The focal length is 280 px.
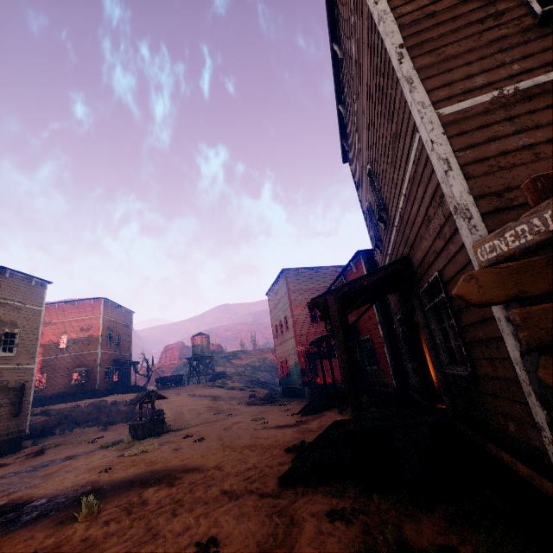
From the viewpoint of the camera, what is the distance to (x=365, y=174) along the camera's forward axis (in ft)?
29.5

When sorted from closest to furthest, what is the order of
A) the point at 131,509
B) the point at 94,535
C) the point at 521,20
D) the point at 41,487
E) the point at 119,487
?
the point at 521,20 → the point at 94,535 → the point at 131,509 → the point at 119,487 → the point at 41,487

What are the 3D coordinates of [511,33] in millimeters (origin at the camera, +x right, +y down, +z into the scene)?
(2975, -3074, 3494)

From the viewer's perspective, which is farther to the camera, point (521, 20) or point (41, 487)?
point (41, 487)

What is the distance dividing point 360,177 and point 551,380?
9.28 m

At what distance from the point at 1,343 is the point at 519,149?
2467 cm

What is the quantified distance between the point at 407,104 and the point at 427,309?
11.6 ft

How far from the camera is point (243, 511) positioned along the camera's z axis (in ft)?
16.4

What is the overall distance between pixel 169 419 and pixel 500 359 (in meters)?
22.8

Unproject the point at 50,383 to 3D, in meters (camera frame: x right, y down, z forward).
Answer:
(-24.15, 11.40, 29.55)

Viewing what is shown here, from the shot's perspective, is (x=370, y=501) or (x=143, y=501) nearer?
(x=370, y=501)

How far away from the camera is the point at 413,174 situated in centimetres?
433

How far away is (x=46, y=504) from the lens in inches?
274

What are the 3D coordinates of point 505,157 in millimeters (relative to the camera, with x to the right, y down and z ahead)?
(2577, -1339, 3117)

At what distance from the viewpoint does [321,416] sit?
12.1m

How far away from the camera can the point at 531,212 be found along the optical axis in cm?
198

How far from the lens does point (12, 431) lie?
55.0 ft

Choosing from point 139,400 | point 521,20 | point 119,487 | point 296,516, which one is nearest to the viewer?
point 521,20

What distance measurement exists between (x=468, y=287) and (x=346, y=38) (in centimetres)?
779

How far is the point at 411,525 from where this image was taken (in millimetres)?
3838

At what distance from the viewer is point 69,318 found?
31891 mm

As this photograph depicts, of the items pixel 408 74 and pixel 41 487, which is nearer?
pixel 408 74

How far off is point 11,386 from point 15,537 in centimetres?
1652
